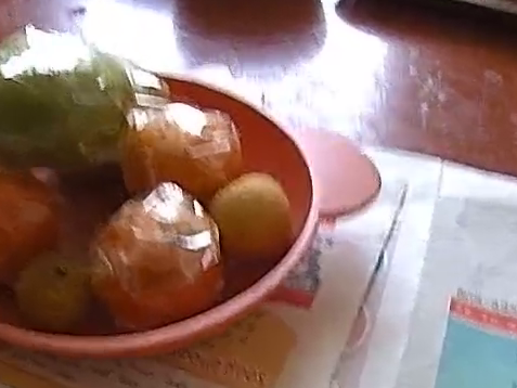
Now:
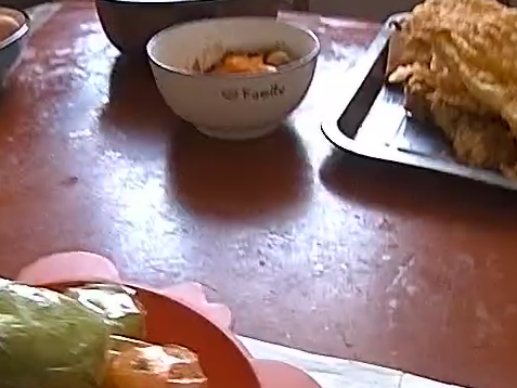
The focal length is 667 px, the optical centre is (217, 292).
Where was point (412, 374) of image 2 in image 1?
[453, 162]
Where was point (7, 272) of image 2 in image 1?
hidden
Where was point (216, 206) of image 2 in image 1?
[230, 29]
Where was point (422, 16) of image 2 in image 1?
out of view
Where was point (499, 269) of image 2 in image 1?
out of view
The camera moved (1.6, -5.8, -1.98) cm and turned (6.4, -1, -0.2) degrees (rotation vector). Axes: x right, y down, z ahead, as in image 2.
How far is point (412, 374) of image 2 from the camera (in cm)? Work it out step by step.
Match in image 1: (453, 162)
Lens distortion: too large to triangulate
Estimated depth: about 27.9 cm
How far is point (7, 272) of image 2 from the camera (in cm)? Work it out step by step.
Match in image 1: hidden, so can't triangulate
Estimated depth: about 34.5 cm
